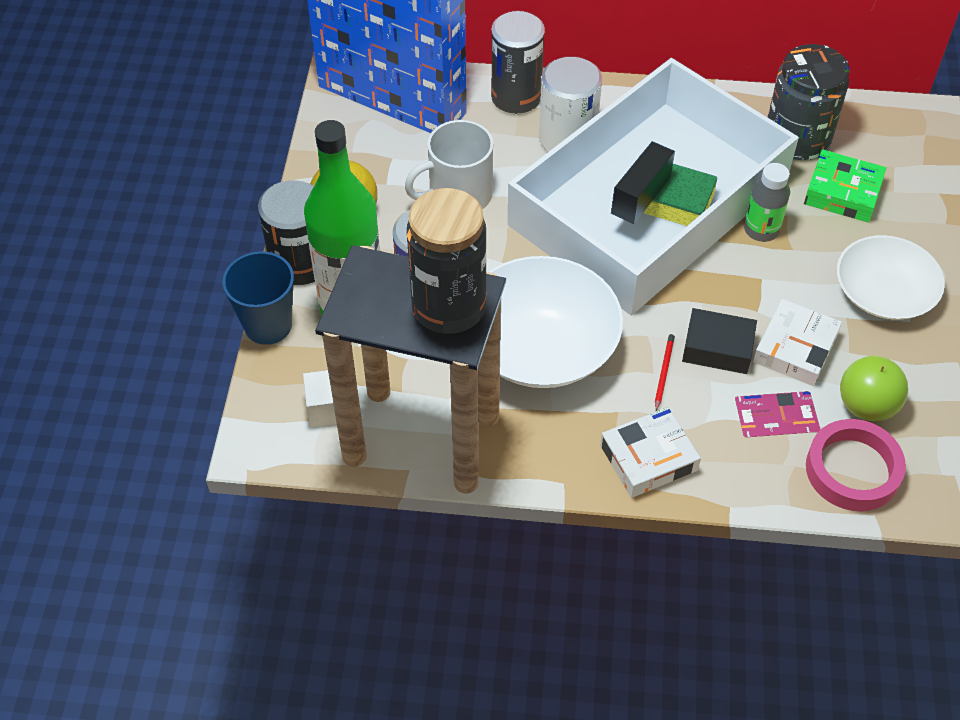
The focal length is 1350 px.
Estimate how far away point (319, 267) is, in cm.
146.4
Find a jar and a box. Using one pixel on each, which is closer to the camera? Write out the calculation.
Jar: pixel (447, 260), depth ≈ 117.3 cm
Box: pixel (797, 342), depth ≈ 152.4 cm
Comparison: 117.3 < 152.4
Closer: jar
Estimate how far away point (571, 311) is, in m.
1.568
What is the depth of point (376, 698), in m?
2.012
